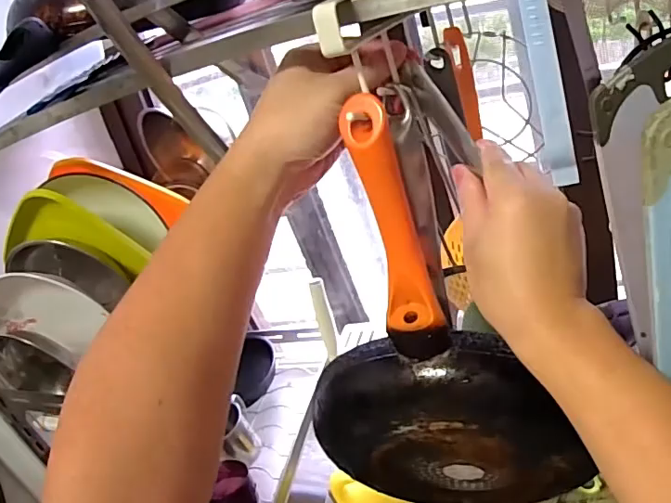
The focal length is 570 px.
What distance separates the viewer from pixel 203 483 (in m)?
0.281

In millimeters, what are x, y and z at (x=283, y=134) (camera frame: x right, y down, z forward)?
(-34, -69, 343)

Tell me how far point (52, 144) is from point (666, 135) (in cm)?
92.7

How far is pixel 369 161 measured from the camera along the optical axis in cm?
33.2

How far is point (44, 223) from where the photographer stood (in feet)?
1.758

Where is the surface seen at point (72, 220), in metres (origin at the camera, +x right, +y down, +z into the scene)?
(-0.267, -0.025, 0.525)

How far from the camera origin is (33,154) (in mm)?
900

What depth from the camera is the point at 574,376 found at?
293mm

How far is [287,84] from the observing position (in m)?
0.358

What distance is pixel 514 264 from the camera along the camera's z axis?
1.063ft

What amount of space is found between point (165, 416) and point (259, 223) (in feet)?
0.420

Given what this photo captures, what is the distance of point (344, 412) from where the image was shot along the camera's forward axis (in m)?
0.455

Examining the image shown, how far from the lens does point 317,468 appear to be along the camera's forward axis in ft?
3.164

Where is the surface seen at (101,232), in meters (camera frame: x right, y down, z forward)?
(-0.231, -0.014, 0.520)
